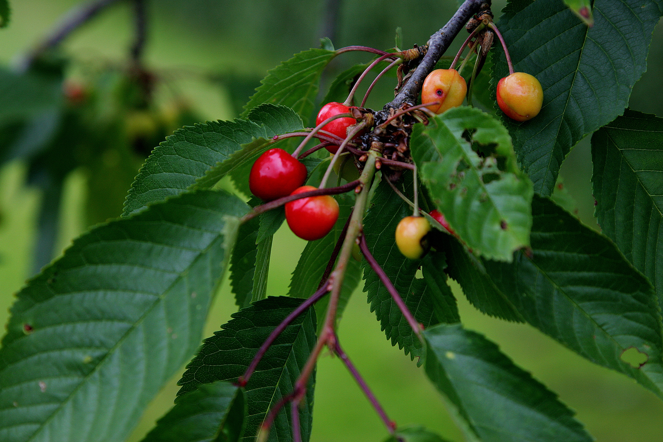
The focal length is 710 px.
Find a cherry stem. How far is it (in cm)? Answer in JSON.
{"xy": [298, 197], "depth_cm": 16.3}
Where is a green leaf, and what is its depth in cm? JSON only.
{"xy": [395, 271], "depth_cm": 18.5}
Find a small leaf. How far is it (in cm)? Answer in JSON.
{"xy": [207, 154], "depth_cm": 18.4}
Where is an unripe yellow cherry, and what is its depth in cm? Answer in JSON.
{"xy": [519, 96], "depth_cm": 17.5}
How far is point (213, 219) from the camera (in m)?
0.16
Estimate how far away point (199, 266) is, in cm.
15.4
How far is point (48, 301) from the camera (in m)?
0.15
